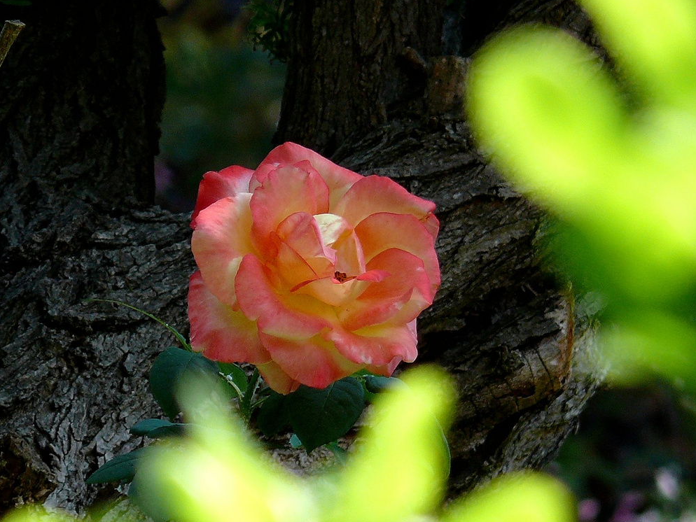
Guess how far the point at <68, 361> is from the lens. I need it in millimetres. Digits only.
928
Between the small pink blossom @ <309, 269> and the blurred green leaf @ <397, 460>, what's the distance? I need it in millimetres. Digits only.
286
Measured from the camera, is the sunlit leaf @ <550, 117> farther than the small pink blossom? (Y/N)
N
Let me know the depth of the point at <101, 425>. I need it in millimetres. Digits only.
880
